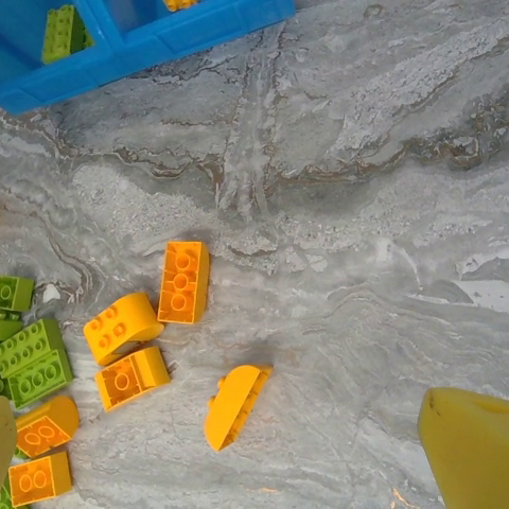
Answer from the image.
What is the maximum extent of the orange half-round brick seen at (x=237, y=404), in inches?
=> approximately 2.4 in
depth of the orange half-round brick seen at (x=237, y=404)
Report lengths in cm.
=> approximately 27.8 cm
